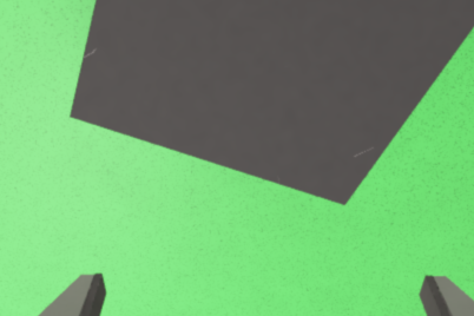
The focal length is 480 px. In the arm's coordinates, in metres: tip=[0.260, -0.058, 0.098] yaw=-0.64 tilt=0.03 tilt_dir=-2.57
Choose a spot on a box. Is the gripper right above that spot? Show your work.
Box: at (280, 14)
Spot straight below the gripper: (255, 36)
Offset right in the picture: about 0.013 m
Offset up in the picture: about 0.013 m
Picture right, in the arm's axes = (cos(yaw), sin(yaw)) = (cos(-0.64), sin(-0.64)) = (0.802, -0.597)
Picture up, in the arm's axes = (-sin(yaw), cos(yaw)) = (0.597, 0.802)
Move = offset right * picture right + offset up * picture up = 0.013 * (0.802, -0.597) + 0.013 * (0.597, 0.802) = (0.018, 0.003) m
Target = tip + move = (0.260, -0.058) + (0.018, 0.003) = (0.278, -0.055) m
Distance to move = sqrt(0.018^2 + 0.003^2) = 0.018 m
Lined up (within 0.02 m)? 0.018 < 0.02, so yes
